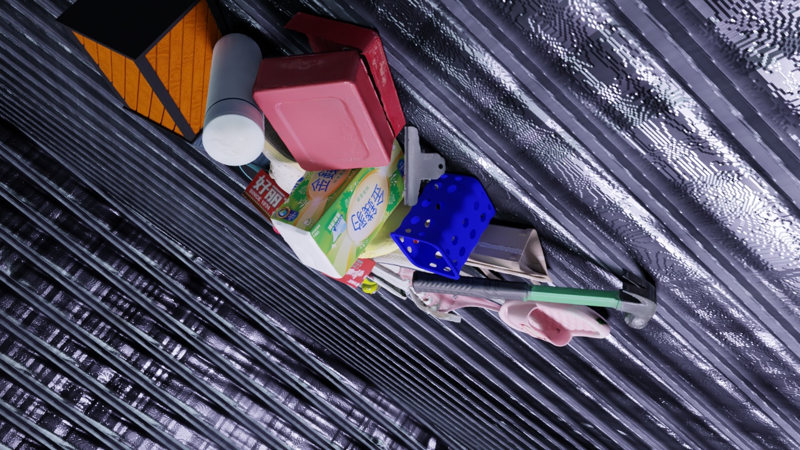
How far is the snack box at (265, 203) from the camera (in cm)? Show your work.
Opposite edges: (249, 183), (364, 278)
True span across the view: about 25.1 cm
Span in the image = sqrt((364 - 249)^2 + (278 - 183)^2) = 149 px
Focal length: about 570 px
Distance = focal length * true span / span in the image = 570 * 25.1 / 149 = 96.0 cm
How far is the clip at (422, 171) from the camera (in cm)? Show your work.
Opposite edges: (412, 126), (412, 206)
True span across the view: about 10.4 cm
Span in the image = 206 - 126 = 80 px
Distance = focal length * true span / span in the image = 570 * 10.4 / 80 = 74.1 cm
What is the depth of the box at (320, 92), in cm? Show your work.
Opposite edges: (310, 14), (310, 171)
True span across the view: about 18.4 cm
Span in the image = 171 - 14 = 157 px
Distance = focal length * true span / span in the image = 570 * 18.4 / 157 = 66.8 cm
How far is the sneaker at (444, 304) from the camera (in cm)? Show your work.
Opposite edges: (387, 254), (495, 310)
True span across the view: about 20.3 cm
Span in the image = sqrt((495 - 387)^2 + (310 - 254)^2) = 122 px
Distance = focal length * true span / span in the image = 570 * 20.3 / 122 = 94.8 cm
